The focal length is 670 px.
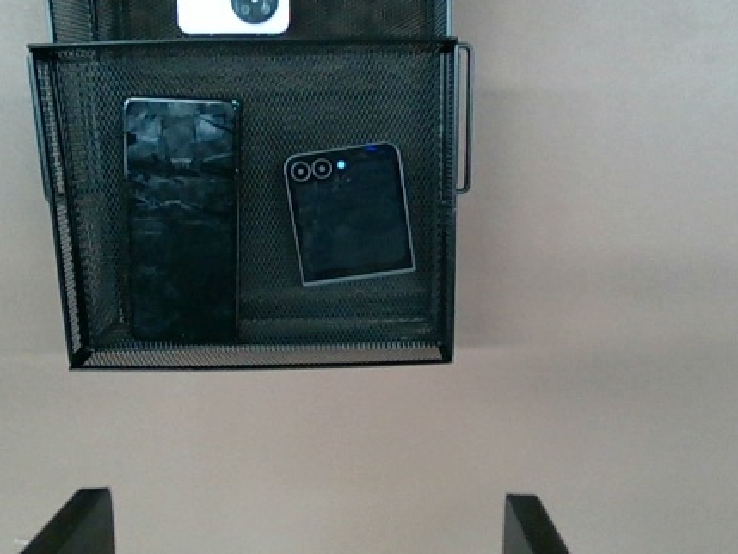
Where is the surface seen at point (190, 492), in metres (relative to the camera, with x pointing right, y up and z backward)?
(-0.165, -0.199, -0.613)

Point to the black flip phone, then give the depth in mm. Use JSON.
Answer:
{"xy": [350, 214], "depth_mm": 411}

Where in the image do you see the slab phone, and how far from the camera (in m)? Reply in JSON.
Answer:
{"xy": [184, 217], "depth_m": 0.412}

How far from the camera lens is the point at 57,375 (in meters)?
0.581

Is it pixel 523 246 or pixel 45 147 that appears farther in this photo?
pixel 523 246

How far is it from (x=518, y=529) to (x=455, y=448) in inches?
19.24

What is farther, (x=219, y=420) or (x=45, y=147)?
(x=219, y=420)

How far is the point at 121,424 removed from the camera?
1.949 feet

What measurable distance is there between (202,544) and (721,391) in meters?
0.499

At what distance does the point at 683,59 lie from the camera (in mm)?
531

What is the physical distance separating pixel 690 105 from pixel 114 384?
0.542 m

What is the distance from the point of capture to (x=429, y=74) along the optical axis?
0.432 meters

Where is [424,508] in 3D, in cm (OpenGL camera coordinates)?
(5.1, -21.5, -62.3)

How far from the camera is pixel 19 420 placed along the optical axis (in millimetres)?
591

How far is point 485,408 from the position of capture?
1.968ft

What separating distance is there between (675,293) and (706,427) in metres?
0.135

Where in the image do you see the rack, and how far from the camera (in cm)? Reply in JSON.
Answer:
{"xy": [50, 196], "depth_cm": 40.2}

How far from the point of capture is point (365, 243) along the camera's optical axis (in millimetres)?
414

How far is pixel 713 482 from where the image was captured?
62.5cm

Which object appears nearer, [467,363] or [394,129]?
[394,129]
